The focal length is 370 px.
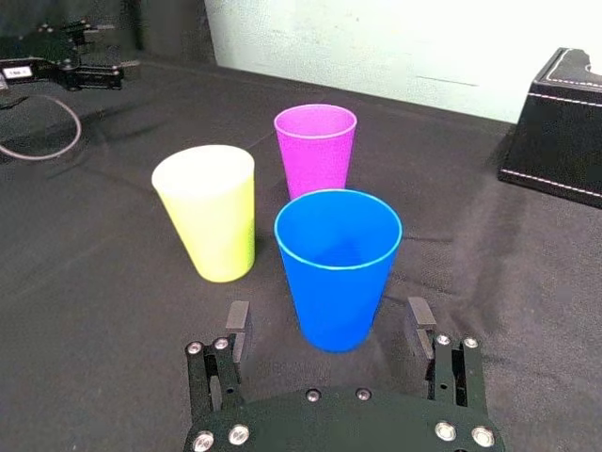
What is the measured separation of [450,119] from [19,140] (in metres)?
0.547

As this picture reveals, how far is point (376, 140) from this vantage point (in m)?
0.433

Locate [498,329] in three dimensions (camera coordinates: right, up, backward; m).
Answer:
(0.121, -0.061, -0.230)

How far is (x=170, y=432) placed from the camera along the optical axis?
18.9 cm

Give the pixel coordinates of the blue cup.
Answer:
(338, 265)

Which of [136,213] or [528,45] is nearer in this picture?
[136,213]

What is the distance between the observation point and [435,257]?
0.281 metres

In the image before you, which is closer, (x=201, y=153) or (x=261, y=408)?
(x=261, y=408)

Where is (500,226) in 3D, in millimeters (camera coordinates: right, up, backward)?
(164, 5, -307)

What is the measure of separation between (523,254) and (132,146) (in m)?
0.427

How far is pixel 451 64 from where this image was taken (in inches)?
27.51

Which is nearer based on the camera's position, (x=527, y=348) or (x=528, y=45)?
(x=527, y=348)

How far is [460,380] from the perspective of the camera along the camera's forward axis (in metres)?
0.145

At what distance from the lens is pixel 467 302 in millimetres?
247

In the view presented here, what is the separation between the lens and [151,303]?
0.840 feet

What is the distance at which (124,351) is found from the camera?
0.227m

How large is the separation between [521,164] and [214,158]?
0.899 ft

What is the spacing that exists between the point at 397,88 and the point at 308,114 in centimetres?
55.7
